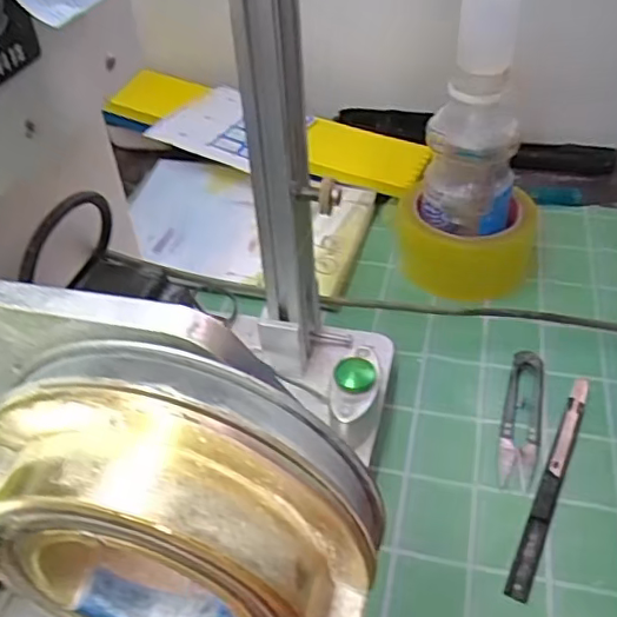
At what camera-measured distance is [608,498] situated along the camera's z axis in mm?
357

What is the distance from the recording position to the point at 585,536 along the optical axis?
345 millimetres

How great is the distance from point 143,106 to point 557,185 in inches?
17.22

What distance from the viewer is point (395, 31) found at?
65.4 cm

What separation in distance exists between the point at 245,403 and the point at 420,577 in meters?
0.213

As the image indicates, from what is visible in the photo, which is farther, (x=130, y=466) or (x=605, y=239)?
(x=605, y=239)

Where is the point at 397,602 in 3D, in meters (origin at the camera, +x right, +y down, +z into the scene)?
(0.044, 0.144, 0.322)

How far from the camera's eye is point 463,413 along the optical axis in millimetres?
407

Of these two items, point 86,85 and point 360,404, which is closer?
point 86,85

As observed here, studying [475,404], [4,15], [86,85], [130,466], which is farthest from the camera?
[475,404]

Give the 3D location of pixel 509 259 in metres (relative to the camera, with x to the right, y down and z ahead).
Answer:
(0.139, -0.034, 0.456)

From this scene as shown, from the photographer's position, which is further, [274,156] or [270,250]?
[270,250]

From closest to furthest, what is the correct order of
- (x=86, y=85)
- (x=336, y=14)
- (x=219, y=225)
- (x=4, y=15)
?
1. (x=4, y=15)
2. (x=86, y=85)
3. (x=219, y=225)
4. (x=336, y=14)

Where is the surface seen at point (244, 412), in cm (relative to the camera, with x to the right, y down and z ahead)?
(-1.6, 2.6, 16.3)

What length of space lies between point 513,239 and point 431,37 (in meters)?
0.292

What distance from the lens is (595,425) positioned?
39.3 cm

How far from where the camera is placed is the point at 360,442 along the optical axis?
370 millimetres

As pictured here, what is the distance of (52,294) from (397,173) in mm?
498

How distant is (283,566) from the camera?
16.0cm

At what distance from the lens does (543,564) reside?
33.2cm

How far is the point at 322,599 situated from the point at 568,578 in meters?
0.200

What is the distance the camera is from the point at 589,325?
1.436ft

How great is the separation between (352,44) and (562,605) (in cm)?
56.6
